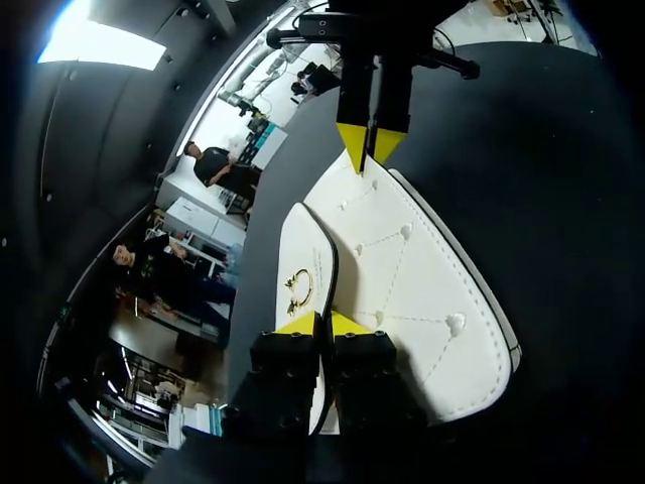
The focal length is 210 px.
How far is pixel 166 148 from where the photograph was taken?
4.172 m

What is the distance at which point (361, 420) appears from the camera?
0.046 meters

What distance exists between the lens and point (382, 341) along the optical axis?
0.080 m

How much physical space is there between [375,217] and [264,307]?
25.1 cm

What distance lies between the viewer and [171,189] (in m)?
4.509

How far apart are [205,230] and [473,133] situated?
505.7cm

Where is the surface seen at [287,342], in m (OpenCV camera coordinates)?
(-0.015, 0.044, 0.083)

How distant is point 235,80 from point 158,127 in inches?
180.64

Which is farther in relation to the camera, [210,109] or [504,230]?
[210,109]

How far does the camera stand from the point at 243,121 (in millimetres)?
4415

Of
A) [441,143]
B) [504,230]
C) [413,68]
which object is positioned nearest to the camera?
[504,230]

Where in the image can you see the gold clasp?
(297,291)

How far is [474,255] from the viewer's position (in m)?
0.104

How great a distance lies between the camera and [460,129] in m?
0.148

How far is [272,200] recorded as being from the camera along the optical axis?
2.053ft

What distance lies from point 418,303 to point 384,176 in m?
0.079

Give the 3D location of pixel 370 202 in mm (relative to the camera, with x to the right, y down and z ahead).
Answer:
(32, -25, 140)

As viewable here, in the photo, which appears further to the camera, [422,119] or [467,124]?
[422,119]
